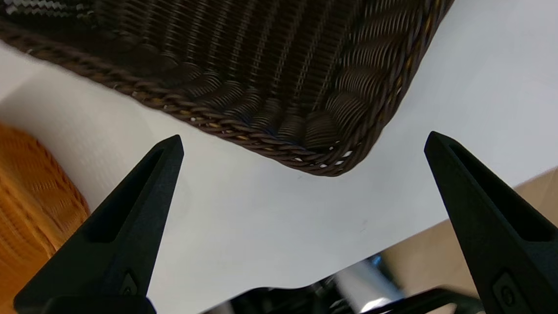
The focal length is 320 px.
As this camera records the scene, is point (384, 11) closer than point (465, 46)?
Yes

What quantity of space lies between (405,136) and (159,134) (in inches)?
10.11

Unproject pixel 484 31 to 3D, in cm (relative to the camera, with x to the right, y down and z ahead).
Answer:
(19.2, -11.8, 29.7)

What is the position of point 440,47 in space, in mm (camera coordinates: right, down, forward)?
(154, -105, 302)

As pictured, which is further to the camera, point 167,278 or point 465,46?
point 167,278

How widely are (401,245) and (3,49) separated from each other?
1.565 ft

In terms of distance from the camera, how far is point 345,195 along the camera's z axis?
33.2cm

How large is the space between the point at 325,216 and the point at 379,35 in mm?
184

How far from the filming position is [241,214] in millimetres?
344

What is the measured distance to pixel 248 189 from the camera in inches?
13.38

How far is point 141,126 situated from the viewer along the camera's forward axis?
0.339 metres

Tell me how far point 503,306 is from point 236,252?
296mm

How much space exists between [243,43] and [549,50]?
0.925ft

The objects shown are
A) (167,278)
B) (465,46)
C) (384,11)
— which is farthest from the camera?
(167,278)

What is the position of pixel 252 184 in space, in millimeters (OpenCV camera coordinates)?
(-29, 29, 339)

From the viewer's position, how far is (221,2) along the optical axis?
0.285 meters

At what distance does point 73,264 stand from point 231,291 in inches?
12.28

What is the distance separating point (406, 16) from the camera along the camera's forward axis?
0.218m

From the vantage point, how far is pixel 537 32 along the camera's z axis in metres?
0.292

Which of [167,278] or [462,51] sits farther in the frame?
[167,278]

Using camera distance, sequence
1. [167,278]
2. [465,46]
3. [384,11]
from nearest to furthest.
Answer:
[384,11] → [465,46] → [167,278]

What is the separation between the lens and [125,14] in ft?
0.944

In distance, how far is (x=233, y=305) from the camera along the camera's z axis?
0.354 m
